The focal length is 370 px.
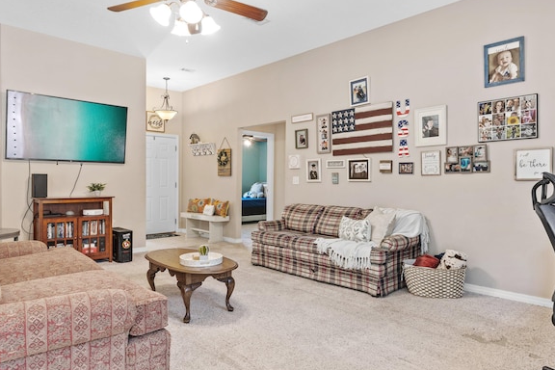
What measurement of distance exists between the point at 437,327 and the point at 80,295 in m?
2.53

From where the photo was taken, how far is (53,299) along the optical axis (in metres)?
1.75

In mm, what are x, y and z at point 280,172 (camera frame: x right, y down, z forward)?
(66, -240, 7250)

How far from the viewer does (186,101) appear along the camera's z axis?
25.9 feet

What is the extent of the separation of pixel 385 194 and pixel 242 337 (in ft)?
8.59

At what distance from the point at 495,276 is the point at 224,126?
498 cm

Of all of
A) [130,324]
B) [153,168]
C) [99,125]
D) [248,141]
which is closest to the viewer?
[130,324]

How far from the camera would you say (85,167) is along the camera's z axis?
5.24 meters

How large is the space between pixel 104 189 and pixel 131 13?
256cm

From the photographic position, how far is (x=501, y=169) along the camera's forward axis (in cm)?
361

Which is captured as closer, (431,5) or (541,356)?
(541,356)

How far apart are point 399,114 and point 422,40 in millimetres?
848

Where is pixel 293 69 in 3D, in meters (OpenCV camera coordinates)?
(0.25, -1.78, 5.64)

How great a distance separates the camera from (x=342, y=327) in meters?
2.89

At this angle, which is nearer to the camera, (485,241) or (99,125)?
(485,241)

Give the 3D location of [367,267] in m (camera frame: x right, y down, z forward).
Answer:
(0.89, 0.81, 3.66)

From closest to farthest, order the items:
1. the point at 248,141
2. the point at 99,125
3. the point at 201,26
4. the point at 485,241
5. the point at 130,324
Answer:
the point at 130,324
the point at 201,26
the point at 485,241
the point at 99,125
the point at 248,141

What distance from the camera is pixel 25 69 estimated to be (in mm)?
4679

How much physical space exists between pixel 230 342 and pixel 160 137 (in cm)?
585

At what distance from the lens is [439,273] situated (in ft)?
11.6

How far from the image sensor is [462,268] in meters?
3.58

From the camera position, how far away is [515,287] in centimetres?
354

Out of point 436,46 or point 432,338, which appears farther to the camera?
point 436,46
